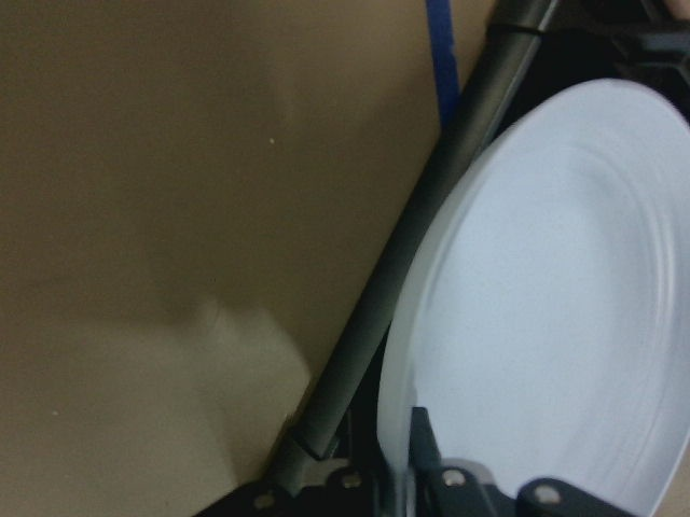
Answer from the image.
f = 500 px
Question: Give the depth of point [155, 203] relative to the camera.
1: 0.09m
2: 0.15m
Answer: 2: 0.15m

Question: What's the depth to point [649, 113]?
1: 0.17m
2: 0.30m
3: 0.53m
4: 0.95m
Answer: 1: 0.17m

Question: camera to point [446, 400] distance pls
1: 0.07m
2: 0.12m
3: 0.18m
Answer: 3: 0.18m

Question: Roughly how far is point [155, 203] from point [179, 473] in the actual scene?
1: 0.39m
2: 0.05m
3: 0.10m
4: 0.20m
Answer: 3: 0.10m

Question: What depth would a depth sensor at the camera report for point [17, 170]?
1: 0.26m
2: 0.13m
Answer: 2: 0.13m

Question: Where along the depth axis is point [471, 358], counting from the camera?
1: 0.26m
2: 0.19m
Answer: 2: 0.19m

